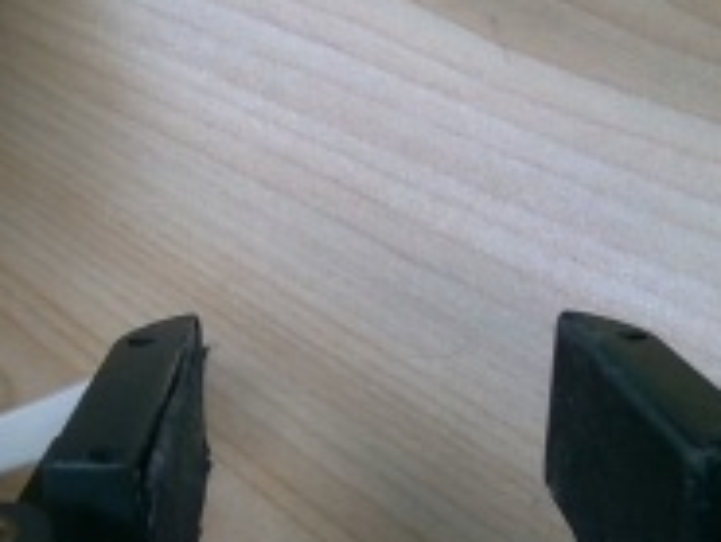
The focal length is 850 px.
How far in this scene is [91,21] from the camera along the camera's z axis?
159mm

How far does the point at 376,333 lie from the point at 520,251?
0.029 meters

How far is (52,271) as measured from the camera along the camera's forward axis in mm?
144

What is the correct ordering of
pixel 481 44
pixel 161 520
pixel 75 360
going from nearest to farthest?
pixel 161 520 → pixel 75 360 → pixel 481 44

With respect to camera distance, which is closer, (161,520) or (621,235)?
(161,520)

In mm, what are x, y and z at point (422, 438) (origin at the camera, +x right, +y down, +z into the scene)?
(10, 27, 138)

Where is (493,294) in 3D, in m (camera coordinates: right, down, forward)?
(0.022, 0.004, 0.145)

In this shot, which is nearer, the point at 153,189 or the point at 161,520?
the point at 161,520

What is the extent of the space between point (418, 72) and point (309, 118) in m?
0.022

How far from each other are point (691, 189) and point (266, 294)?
76 mm

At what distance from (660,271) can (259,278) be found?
68 mm

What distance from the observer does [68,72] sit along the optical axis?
15.6cm

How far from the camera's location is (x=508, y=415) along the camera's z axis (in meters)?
0.139

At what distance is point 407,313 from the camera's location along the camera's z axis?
144 millimetres

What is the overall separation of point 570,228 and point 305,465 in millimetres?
61

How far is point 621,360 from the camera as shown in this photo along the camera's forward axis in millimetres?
87

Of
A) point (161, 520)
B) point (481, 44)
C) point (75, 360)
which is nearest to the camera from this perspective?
point (161, 520)

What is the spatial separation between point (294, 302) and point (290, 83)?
41 millimetres

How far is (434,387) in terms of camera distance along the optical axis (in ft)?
0.460

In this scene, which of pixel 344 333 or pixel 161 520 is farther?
pixel 344 333

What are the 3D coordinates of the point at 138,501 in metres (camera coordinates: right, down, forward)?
(-0.018, 0.019, 0.068)

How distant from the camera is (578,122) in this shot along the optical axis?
0.156m

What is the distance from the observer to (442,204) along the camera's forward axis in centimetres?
15.0
